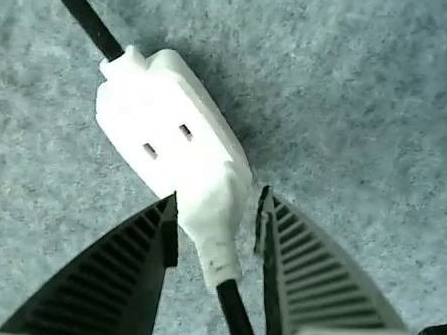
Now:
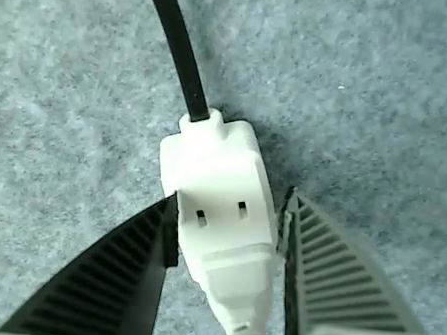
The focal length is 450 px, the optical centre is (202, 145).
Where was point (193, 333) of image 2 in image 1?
hidden
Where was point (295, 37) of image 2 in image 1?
out of view
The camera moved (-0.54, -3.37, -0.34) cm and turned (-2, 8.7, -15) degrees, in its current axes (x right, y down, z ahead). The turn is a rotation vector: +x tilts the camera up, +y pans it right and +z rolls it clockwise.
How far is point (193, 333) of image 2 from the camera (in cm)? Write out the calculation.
Match in image 1: hidden, so can't triangulate
Depth by eye: about 19.6 cm
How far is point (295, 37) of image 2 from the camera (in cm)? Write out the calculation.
Match in image 1: out of view, so can't triangulate
Depth by eye: about 11.7 cm
